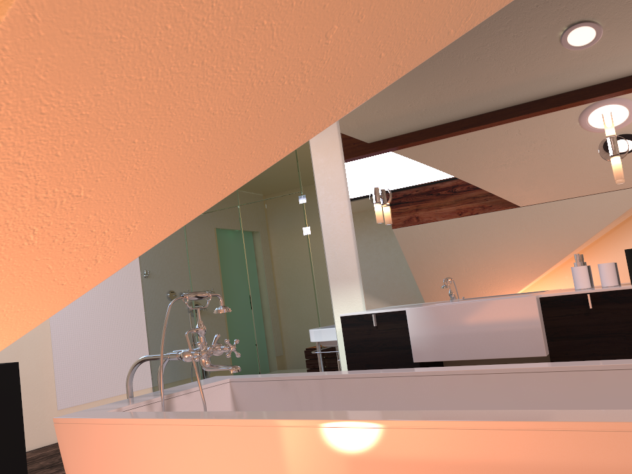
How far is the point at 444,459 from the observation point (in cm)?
118

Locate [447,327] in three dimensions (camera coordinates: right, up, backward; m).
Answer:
(0.63, -0.43, -2.71)

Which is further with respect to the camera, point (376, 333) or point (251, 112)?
point (376, 333)

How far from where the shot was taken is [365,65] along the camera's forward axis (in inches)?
32.6

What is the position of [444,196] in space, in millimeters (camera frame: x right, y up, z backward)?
(721, 224, -3197)

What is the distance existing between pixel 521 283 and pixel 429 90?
1.21m

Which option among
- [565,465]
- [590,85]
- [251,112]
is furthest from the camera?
[590,85]

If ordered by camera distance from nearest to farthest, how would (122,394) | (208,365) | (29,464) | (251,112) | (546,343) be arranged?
(251,112) → (208,365) → (546,343) → (29,464) → (122,394)

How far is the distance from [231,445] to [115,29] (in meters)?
1.17

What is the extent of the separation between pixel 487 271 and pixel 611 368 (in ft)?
4.69

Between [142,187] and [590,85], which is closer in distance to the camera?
[142,187]

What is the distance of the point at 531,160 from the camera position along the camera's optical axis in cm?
298

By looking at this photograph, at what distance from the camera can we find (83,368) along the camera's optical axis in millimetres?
5080

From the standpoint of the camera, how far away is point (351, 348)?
3.04 m

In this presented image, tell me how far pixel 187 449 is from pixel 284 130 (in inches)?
41.3

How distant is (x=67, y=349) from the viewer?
16.3 ft

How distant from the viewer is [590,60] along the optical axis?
289 cm

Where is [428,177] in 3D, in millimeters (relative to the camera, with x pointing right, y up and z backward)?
(642, 338, -3254)

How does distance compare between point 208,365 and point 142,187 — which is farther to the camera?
point 208,365

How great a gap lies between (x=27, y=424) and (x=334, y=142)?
338 cm

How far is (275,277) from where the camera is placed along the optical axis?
501 centimetres

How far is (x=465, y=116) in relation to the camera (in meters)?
3.18

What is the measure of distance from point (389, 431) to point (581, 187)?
210cm
